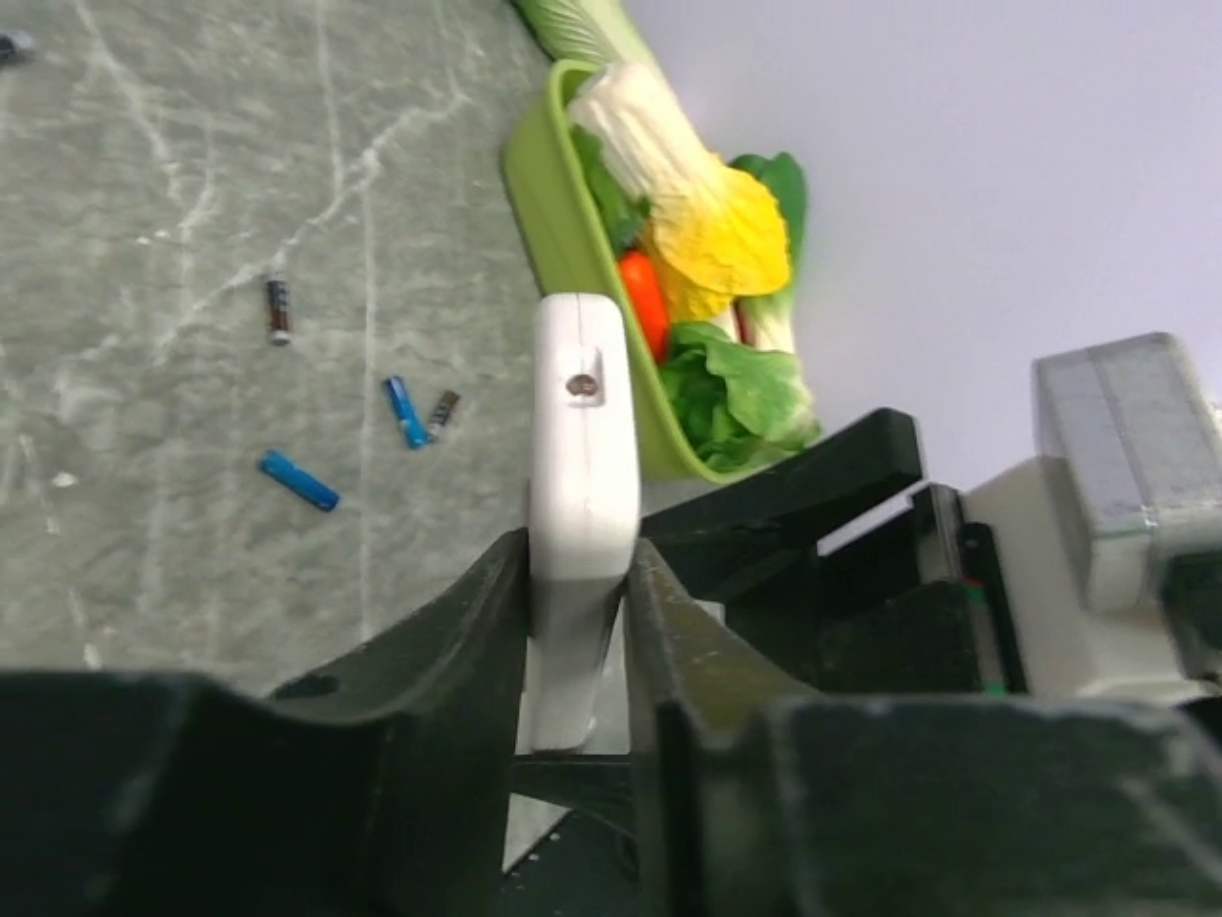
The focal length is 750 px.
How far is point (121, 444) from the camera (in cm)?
31.1
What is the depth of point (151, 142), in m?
0.360
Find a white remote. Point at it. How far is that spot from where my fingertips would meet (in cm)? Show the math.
Where the fingertips would meet: at (578, 552), depth: about 14.9 cm
White remote: at (583, 524), depth: about 12.1 cm
Ahead = object depth - fingertip depth = 12.1 - 14.9 = -2.8 cm
Right of the fingertips: about 0.2 cm
Down from the fingertips: about -0.8 cm
Total distance = sqrt(ahead^2 + right^2 + down^2) = sqrt((-2.8)^2 + 0.2^2 + (-0.8)^2) = 2.9 cm
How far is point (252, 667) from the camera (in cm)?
33.1
